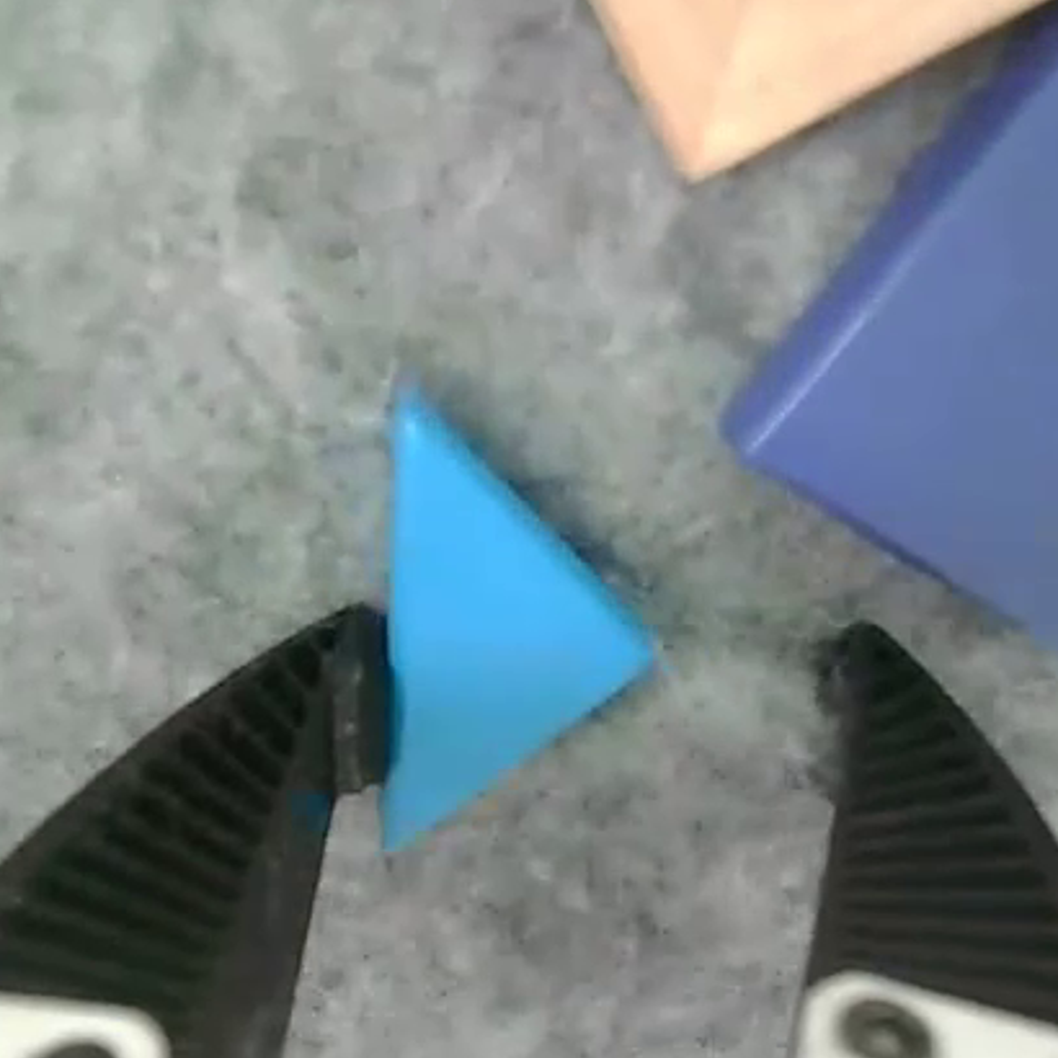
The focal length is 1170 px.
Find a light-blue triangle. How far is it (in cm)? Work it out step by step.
Position in the image: (483, 628)
Opposite edges: (389, 617), (642, 622)
Span in pixels = √((642 − 389)² + (622 − 617)²) = 253 px
Physical span ≈ 2.4 cm
Distance = focal length × physical span / span in pixels = 1170 × 2.4 / 253 = 11.1 cm
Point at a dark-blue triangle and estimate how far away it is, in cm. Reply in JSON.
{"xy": [999, 421], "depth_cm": 10.2}
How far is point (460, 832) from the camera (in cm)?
12.9
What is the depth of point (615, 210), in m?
0.100
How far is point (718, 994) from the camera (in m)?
0.142
